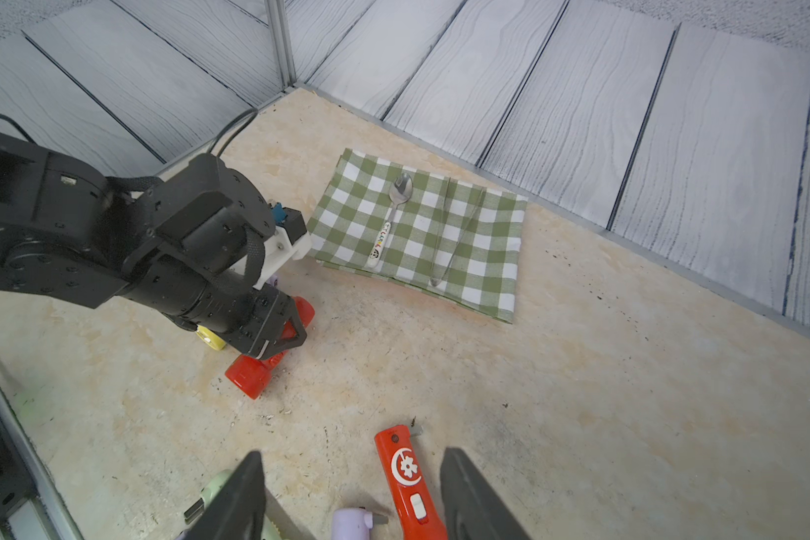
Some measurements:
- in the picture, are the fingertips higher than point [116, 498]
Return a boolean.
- True.
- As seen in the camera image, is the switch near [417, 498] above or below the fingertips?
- Below.
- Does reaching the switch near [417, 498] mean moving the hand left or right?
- Right.
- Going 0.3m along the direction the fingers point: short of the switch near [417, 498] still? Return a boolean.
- False
